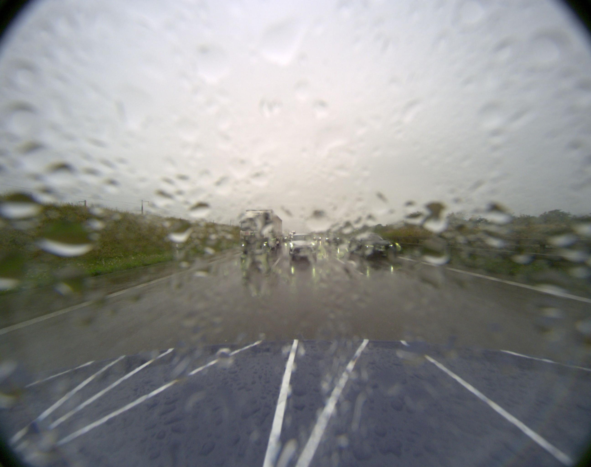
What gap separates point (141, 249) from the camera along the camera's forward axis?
16509 mm

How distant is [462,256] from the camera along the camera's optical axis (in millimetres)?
8998

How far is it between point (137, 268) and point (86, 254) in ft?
12.8

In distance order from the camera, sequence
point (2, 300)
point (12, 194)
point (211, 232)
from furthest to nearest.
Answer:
1. point (211, 232)
2. point (12, 194)
3. point (2, 300)

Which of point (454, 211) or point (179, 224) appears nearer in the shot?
point (179, 224)

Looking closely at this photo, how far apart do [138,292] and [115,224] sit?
15903mm

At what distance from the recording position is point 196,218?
37558mm

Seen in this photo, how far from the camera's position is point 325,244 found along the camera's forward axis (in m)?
29.8

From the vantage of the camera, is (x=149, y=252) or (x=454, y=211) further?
(x=454, y=211)

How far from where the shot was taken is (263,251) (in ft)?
57.7

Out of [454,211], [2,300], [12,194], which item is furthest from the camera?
[454,211]

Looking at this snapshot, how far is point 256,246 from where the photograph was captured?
1750 cm

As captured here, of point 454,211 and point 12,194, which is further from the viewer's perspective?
point 454,211

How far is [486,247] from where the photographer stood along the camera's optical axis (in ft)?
28.4

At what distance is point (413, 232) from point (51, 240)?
21.1 m

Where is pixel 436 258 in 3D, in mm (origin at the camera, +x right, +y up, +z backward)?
(7009, -1130, -10436)

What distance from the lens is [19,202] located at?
503 inches

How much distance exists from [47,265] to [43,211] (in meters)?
6.23

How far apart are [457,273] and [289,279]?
6.68 m

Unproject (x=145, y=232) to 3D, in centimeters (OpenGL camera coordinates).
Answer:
(-1416, 29, -1939)

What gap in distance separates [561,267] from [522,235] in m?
2.54

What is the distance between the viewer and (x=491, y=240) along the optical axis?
28.0 ft

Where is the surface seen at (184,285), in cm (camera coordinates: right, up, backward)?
(-393, -172, -725)
